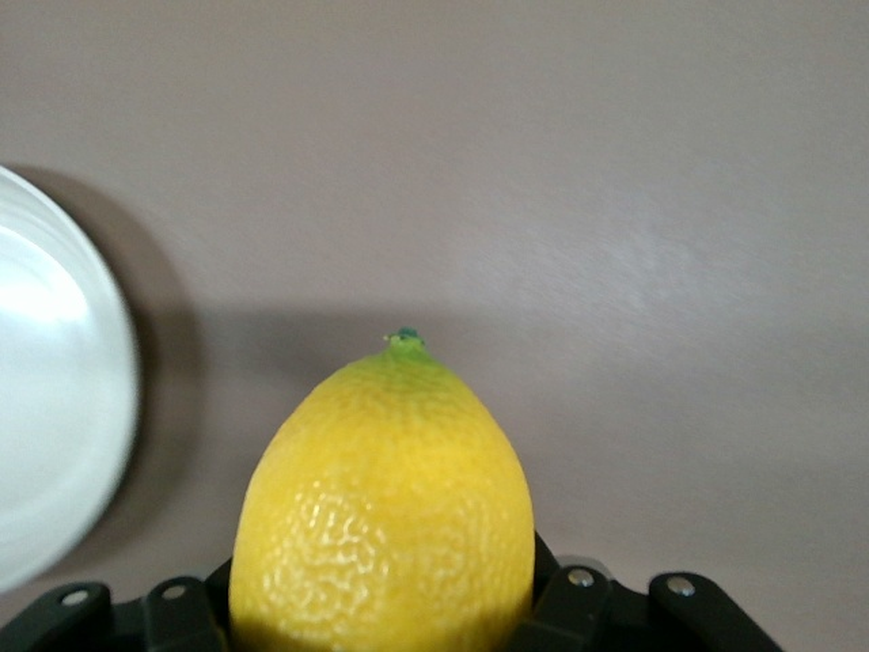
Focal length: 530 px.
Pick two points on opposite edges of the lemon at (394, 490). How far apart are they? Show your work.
Real size: about 5.8 cm
Endpoints: (247, 490), (527, 490)
Size in the image = 527 - 247 = 280 px
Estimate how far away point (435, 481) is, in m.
0.096
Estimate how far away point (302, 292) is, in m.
0.240
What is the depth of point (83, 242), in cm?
23.3
